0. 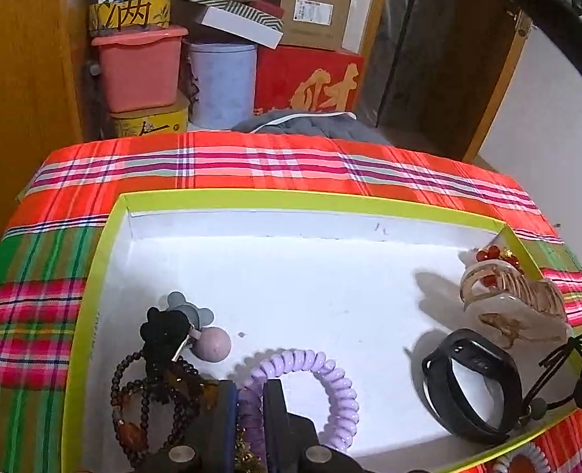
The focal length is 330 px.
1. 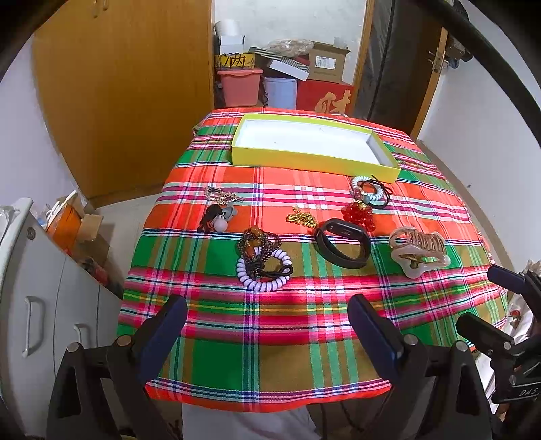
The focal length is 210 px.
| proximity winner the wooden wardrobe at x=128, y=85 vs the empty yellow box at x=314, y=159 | The empty yellow box |
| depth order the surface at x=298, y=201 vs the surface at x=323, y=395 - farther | The surface at x=298, y=201 |
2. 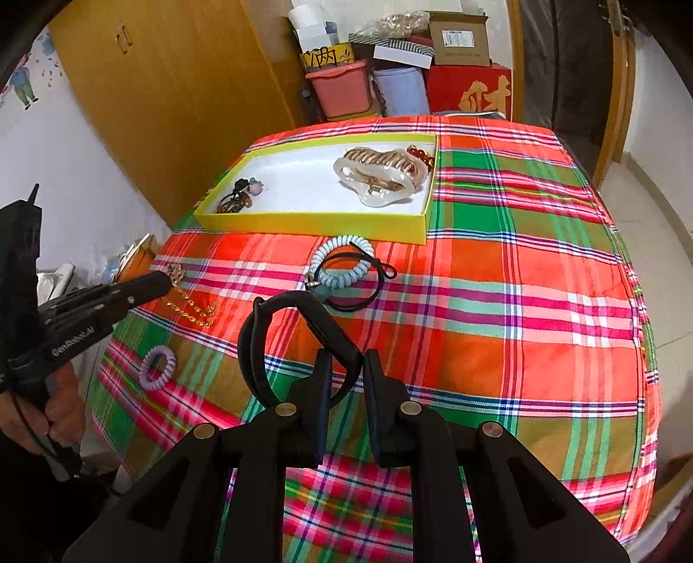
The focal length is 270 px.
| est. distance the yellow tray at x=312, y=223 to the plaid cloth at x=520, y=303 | 7.4 in |
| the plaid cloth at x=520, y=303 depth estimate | 6.5 in |
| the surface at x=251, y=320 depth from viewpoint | 5.3 in |
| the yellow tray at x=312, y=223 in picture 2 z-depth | 9.4 in |
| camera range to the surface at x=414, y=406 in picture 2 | 3.0 in |
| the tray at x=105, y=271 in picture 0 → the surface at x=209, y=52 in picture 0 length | 31.6 in |
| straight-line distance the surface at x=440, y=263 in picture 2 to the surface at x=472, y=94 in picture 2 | 43.5 in |
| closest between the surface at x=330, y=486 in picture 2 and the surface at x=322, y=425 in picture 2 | The surface at x=322, y=425 in picture 2 |
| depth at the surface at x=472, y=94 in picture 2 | 31.6 in |
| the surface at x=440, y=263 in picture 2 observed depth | 7.9 in |
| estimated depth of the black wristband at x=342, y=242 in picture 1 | 9.1 in |
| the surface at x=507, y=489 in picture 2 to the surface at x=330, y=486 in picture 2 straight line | 4.9 in |
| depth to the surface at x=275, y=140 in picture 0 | 11.9 in |
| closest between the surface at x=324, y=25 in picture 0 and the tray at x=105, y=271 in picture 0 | The tray at x=105, y=271 in picture 0 |
